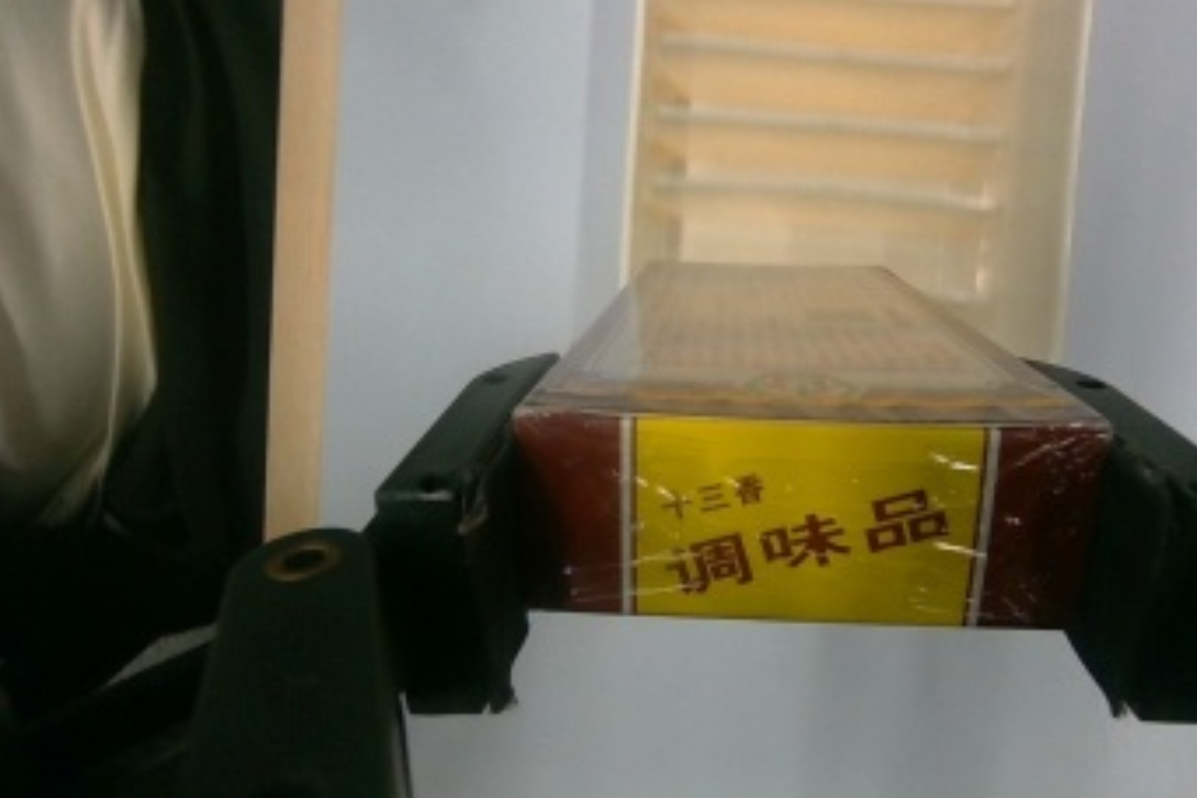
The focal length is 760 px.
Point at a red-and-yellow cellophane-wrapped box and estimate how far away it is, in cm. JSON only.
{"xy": [803, 460], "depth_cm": 7.6}
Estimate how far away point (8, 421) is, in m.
0.342
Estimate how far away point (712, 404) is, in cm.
8.0
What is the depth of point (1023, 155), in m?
0.257
